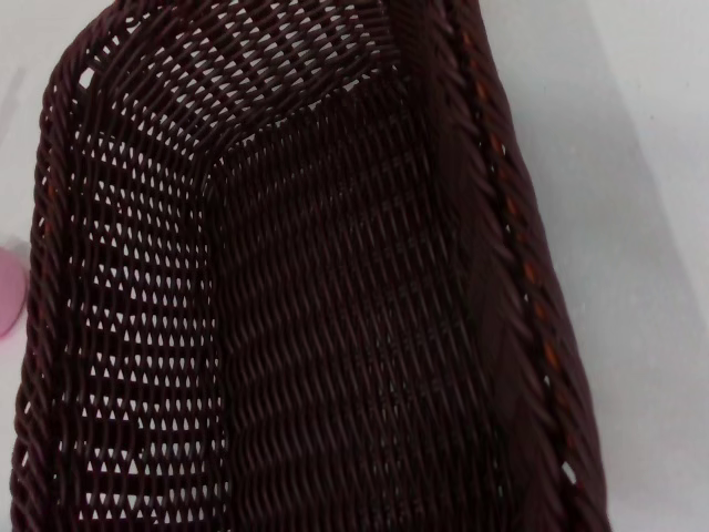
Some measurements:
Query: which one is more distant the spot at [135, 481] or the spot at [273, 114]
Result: the spot at [273, 114]
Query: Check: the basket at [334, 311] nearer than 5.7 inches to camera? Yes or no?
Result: no
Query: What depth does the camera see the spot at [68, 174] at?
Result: about 12.0 inches
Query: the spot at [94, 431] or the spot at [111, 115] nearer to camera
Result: the spot at [94, 431]
